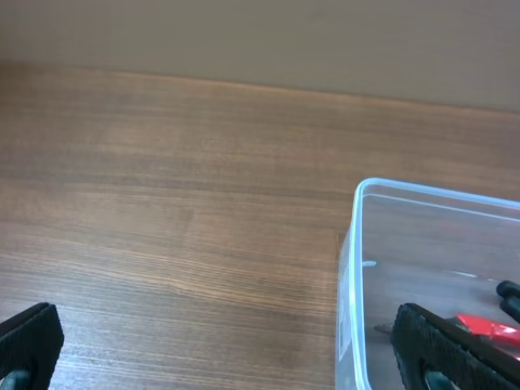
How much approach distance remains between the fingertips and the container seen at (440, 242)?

about 213 millimeters

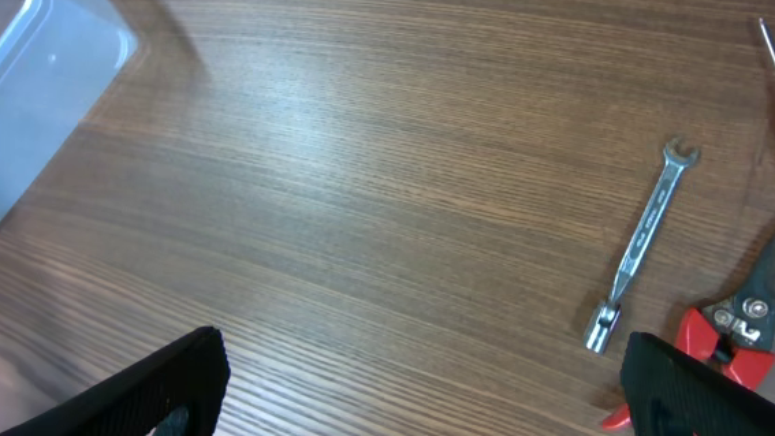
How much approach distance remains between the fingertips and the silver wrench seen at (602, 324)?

about 150 millimeters

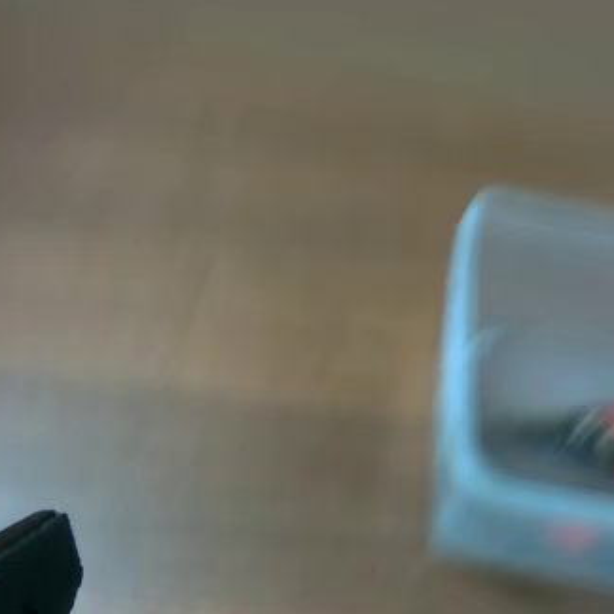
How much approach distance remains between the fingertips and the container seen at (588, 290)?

about 295 millimeters

